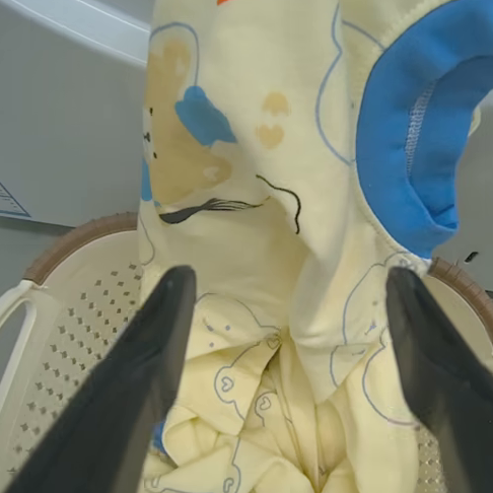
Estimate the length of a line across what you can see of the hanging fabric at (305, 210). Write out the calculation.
True span ≈ 16.8 cm
Edge pixels: (141, 193), (456, 226)
Span in pixels = √((456 - 141)² + (226 - 193)²) = 317 px
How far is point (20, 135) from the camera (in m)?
0.321
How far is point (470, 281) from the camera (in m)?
0.307
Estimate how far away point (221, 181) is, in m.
0.235
